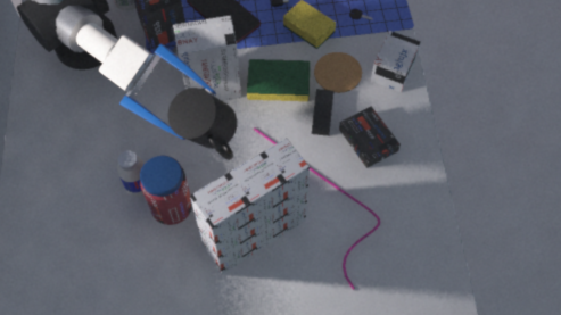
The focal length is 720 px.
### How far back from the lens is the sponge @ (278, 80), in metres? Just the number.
1.3

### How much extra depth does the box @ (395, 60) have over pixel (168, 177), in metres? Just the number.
0.2

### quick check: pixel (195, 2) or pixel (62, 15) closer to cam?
pixel (62, 15)

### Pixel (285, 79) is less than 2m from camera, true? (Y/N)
Y

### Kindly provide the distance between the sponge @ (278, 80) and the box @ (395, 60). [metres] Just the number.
0.2

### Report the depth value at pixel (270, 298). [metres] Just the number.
1.1

